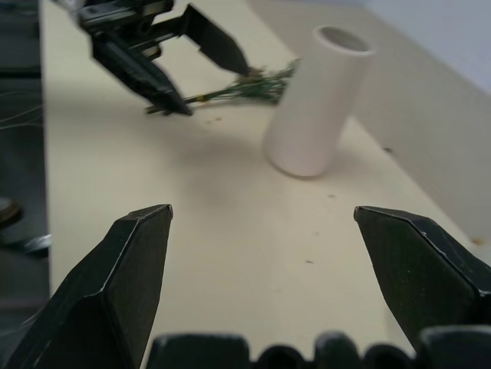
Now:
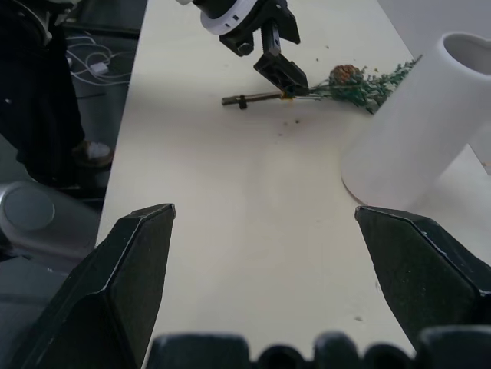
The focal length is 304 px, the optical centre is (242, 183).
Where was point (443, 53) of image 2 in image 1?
[322, 40]
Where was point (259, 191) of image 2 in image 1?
[200, 182]
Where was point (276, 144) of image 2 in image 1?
[204, 140]
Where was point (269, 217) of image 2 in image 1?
[214, 202]
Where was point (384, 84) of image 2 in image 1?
[281, 79]
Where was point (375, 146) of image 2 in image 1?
[288, 124]
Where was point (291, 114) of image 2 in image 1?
[211, 114]
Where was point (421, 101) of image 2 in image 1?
[315, 79]
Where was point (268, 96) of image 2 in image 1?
[186, 100]
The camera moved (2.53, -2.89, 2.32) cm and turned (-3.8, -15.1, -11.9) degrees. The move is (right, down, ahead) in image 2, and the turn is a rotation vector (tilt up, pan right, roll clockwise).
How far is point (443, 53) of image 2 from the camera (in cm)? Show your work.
In image 1: (322, 40)
Lens distortion: small
Corrected for the turn = (322, 40) rotated by (3.8, 15.1, 11.9) degrees = (458, 26)
Disparity in y = 26 - 53 = -27 px
Pixels from centre = 26 - 183 = -157 px
Depth = (focal length * move down - pixels from centre * move ahead) / disparity = (304 * (-2.89) - (-157) * 2.32) / (-27) = (-878.56 - (-364.24)) / (-27) = -514.32 / (-27) = 19.0 cm
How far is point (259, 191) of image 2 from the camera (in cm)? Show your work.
In image 1: (200, 182)
Lens distortion: small
Corrected for the turn = (200, 182) rotated by (3.8, 15.1, 11.9) degrees = (283, 162)
Disparity in y = 162 - 191 = -29 px
Pixels from centre = 162 - 183 = -21 px
Depth = (focal length * move down - pixels from centre * move ahead) / disparity = (304 * (-2.89) - (-21) * 2.32) / (-29) = (-878.56 - (-48.72)) / (-29) = -829.84 / (-29) = 28.6 cm
